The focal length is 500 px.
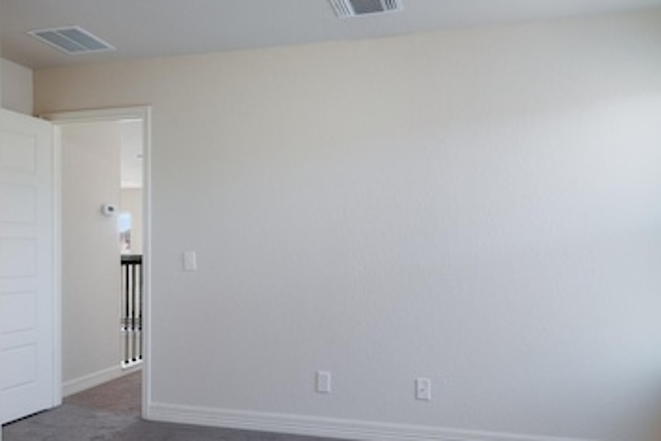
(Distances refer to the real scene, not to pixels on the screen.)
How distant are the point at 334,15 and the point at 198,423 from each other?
2.70m

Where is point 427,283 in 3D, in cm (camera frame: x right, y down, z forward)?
(59, 39, 294)

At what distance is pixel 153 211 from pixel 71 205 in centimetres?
109

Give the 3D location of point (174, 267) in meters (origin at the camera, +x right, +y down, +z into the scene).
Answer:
(-1.06, 0.33, 3.43)

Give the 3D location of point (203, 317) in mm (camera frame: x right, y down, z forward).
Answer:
(-846, 665, 3355)

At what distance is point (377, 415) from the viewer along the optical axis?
298cm

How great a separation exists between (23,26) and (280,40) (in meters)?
1.50

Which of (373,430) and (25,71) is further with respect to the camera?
(25,71)

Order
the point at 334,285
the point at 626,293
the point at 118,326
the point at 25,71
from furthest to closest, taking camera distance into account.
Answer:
the point at 118,326 → the point at 25,71 → the point at 334,285 → the point at 626,293

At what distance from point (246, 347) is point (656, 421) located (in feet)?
8.01

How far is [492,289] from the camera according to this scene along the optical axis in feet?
9.30

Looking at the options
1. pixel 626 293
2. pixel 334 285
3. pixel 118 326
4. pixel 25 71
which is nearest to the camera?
pixel 626 293

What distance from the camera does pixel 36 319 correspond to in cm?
363

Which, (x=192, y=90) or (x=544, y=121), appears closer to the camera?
(x=544, y=121)

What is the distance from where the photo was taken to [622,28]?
8.96 feet

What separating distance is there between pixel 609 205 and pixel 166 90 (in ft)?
9.50

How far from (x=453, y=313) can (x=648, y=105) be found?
61.0 inches

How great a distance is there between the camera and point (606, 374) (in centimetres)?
263

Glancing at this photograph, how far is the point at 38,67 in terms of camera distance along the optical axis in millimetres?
3833

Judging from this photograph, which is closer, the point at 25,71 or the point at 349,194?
the point at 349,194

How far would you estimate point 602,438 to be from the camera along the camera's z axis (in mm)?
2607

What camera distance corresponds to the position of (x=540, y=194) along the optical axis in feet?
9.17

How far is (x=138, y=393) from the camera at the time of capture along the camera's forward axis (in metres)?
4.01
